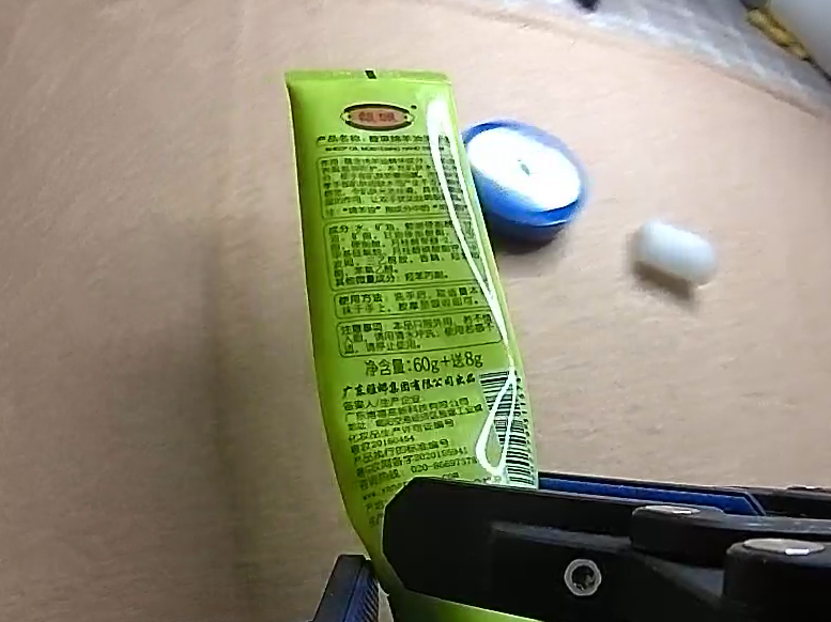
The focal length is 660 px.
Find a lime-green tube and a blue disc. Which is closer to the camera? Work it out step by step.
Lime-green tube: pixel (418, 364), depth ≈ 12.5 cm
Blue disc: pixel (525, 172), depth ≈ 22.2 cm
Comparison: 12.5 < 22.2
Closer to the camera: lime-green tube
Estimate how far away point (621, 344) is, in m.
0.22
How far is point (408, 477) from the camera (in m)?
0.12
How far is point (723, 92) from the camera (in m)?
0.33
